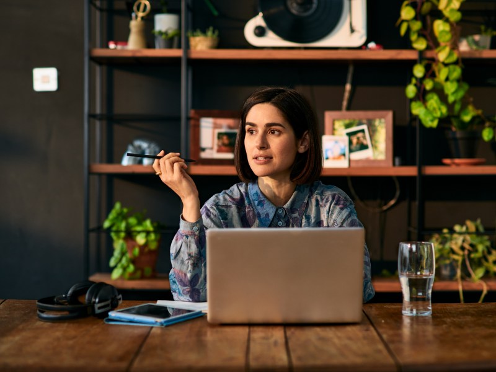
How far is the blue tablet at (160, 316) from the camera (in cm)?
130.0
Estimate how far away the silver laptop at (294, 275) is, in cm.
119.6
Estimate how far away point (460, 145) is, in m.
3.025
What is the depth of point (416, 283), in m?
1.344
